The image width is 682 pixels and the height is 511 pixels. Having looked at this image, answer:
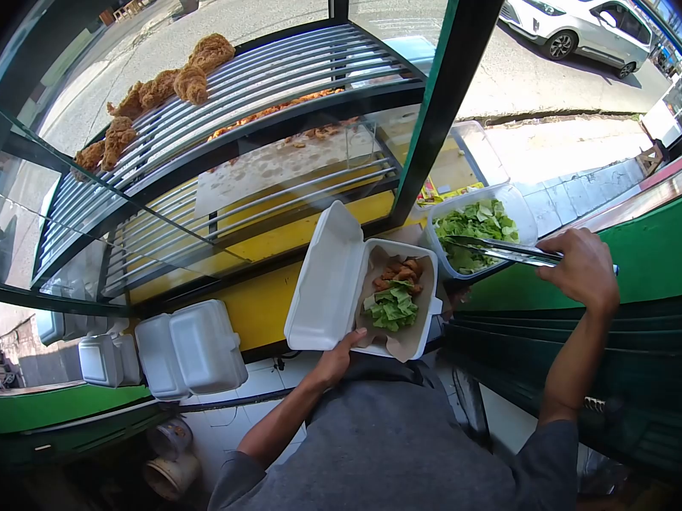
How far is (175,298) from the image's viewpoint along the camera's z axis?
1.558 feet

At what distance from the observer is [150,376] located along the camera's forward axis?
1.363 ft

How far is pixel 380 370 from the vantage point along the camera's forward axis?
45.0 centimetres

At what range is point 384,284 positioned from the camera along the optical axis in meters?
0.430

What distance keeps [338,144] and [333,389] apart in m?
0.442

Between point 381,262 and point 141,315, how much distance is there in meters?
0.559

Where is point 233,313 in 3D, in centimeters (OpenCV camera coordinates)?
(-22.7, 12.3, 51.1)

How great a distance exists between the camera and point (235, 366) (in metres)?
0.447

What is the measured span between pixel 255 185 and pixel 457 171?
0.453m

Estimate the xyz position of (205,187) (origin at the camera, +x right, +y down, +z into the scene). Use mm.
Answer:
(-272, -135, 463)

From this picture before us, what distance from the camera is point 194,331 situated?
41.9cm

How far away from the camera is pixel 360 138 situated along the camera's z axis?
0.458 m

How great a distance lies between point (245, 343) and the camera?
1.609 ft

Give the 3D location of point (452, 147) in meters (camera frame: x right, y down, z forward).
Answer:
(0.272, -0.266, 0.564)

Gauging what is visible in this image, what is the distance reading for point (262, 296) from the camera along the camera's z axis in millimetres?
527
